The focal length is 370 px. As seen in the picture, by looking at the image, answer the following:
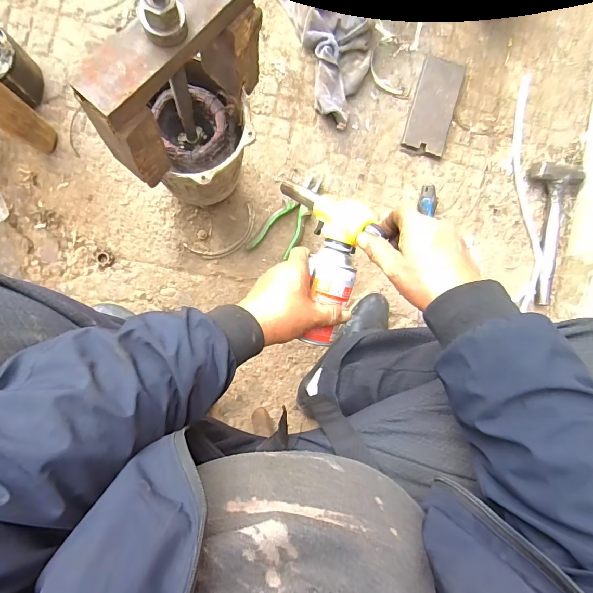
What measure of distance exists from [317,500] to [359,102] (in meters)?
0.744

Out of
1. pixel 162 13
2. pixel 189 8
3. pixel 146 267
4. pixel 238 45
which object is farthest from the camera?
pixel 146 267

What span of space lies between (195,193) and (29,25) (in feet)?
1.569

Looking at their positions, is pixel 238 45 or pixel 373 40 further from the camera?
pixel 373 40

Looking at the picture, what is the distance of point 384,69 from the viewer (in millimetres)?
774

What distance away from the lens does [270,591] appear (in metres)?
0.208

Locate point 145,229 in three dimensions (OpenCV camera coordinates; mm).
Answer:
(-282, -126, 700)

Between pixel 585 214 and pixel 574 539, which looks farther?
pixel 585 214

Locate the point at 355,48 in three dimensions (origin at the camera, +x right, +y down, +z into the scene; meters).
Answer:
(0.116, -0.487, 0.732)

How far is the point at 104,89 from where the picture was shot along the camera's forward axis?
335 millimetres

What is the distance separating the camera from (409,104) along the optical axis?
778mm

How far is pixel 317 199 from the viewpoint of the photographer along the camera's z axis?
1.569ft

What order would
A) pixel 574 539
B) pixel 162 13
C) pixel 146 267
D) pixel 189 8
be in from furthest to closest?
pixel 146 267, pixel 189 8, pixel 162 13, pixel 574 539

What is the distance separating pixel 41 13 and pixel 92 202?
35.7cm

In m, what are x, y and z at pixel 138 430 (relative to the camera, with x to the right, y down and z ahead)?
(-0.110, 0.093, 0.260)

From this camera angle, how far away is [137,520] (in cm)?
18.7

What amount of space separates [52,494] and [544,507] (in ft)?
1.044

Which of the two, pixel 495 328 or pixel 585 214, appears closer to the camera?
pixel 495 328

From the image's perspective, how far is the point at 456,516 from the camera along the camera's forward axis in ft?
0.846

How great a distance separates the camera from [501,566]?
0.198 metres

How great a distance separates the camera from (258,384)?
2.337 feet

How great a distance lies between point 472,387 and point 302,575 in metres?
0.188

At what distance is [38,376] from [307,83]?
2.361 feet
